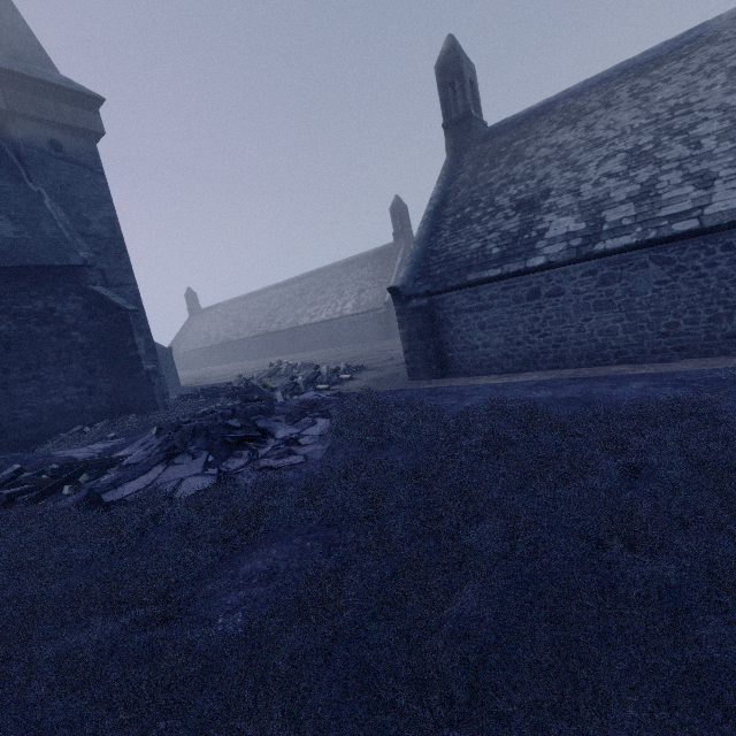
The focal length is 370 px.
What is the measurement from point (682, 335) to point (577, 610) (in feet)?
28.2

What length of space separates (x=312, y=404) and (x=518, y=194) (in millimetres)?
9359

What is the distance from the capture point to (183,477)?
23.5ft

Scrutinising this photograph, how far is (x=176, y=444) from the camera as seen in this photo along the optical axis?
8.67 meters

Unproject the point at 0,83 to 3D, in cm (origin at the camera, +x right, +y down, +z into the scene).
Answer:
(-1502, -1164, 1505)

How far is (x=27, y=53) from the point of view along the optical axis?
1655 cm

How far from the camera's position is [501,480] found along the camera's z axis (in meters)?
4.27

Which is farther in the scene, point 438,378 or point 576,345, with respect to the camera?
point 438,378

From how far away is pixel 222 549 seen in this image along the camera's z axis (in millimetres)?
4496

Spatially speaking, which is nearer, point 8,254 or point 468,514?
point 468,514

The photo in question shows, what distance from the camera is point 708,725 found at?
1688 mm

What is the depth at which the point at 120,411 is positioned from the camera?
1584 centimetres

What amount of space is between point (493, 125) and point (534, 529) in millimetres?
17028

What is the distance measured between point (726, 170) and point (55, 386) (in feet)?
70.6

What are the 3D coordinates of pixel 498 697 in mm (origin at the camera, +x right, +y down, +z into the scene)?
(709, 1790, 1999)

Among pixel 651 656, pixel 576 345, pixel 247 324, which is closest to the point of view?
pixel 651 656

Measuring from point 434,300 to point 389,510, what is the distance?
863cm

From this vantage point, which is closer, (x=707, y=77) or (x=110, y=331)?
(x=707, y=77)

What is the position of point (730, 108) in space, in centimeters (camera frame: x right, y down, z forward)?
(890, -636, 902)

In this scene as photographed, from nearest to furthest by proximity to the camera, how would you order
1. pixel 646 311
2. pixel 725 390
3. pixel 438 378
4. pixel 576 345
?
pixel 725 390
pixel 646 311
pixel 576 345
pixel 438 378

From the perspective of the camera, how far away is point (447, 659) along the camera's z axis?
231 centimetres

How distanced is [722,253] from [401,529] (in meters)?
9.22

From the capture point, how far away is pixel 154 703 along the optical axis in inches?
95.5
